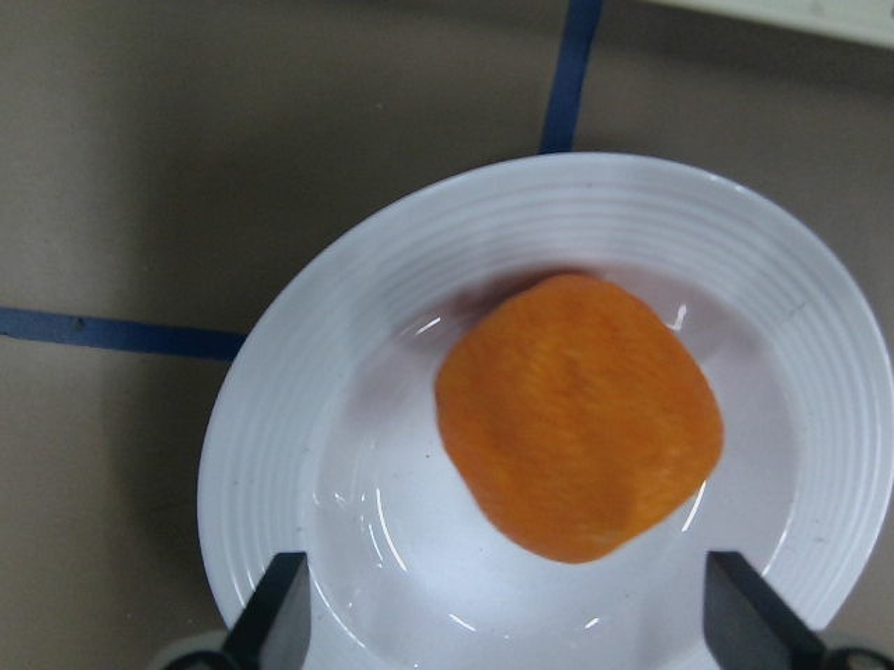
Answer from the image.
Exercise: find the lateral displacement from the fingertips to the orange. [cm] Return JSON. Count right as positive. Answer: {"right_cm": 2.2}
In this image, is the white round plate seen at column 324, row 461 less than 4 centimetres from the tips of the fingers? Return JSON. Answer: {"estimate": false}
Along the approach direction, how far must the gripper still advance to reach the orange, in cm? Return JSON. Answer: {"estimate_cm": 1.3}
